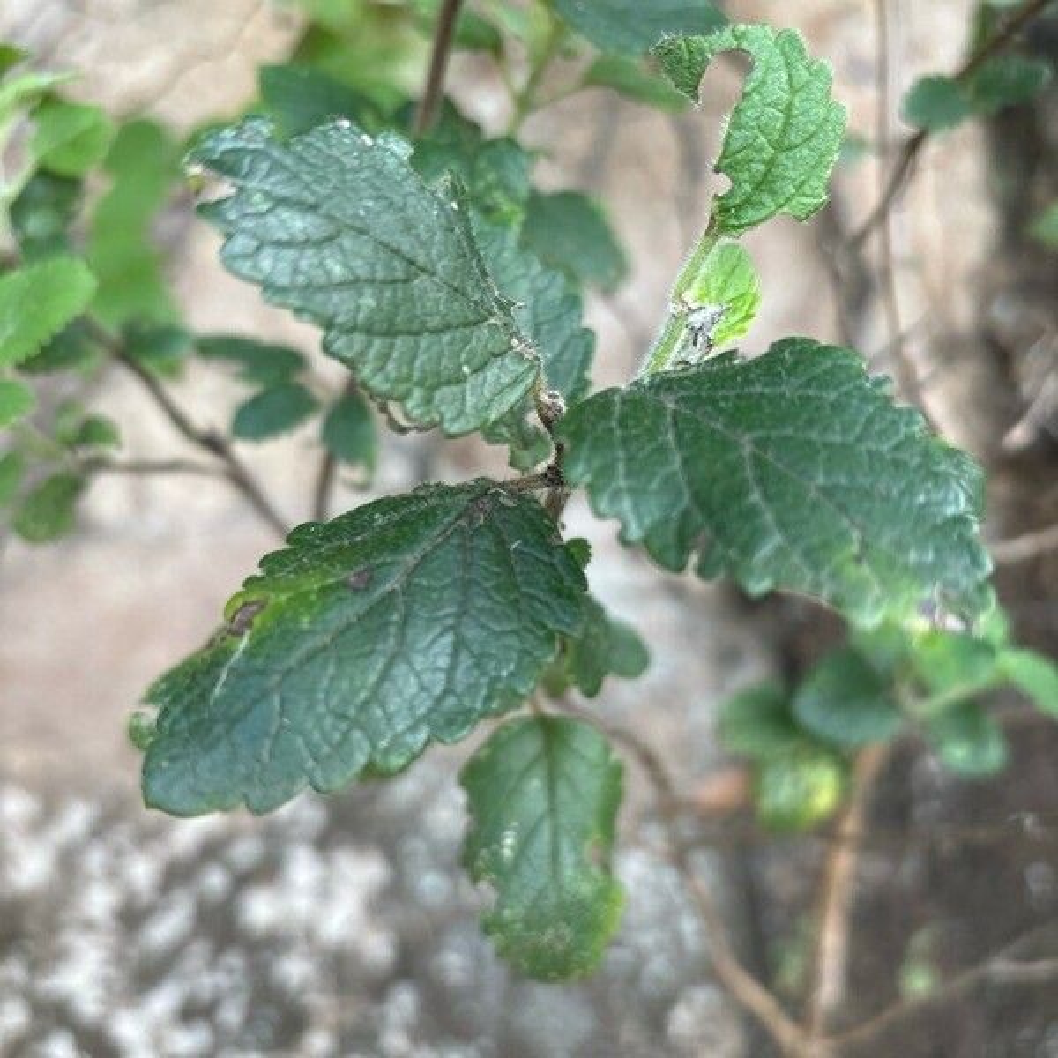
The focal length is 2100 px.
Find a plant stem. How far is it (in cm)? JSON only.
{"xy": [674, 304], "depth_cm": 19.2}
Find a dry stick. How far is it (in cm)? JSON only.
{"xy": [700, 894], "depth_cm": 29.9}
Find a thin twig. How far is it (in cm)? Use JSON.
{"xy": [840, 898], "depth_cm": 32.6}
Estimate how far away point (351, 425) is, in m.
0.256
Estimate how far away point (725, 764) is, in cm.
35.4
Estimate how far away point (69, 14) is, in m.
0.395
